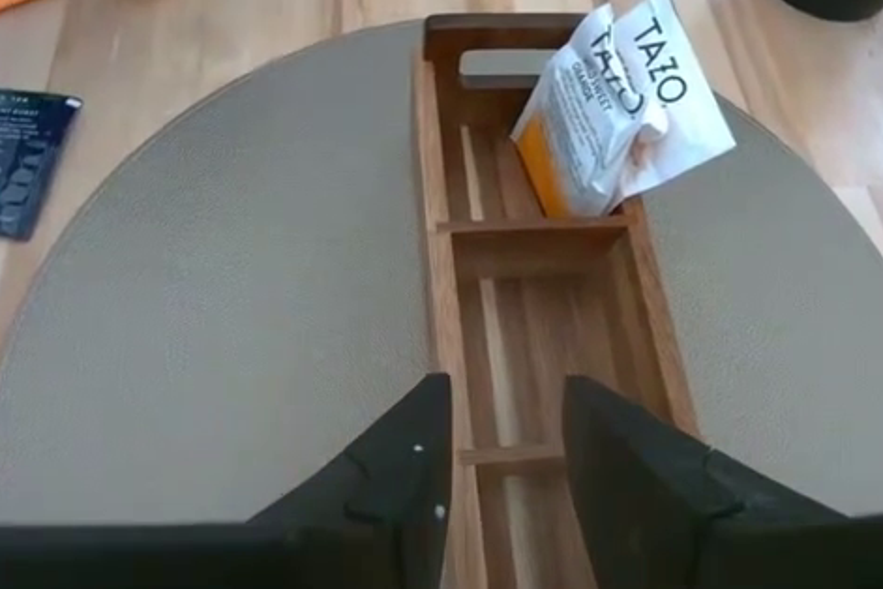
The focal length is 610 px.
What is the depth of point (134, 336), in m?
0.236
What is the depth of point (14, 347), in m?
0.231
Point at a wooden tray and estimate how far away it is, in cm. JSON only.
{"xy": [548, 302], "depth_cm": 24.6}
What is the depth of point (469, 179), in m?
0.265
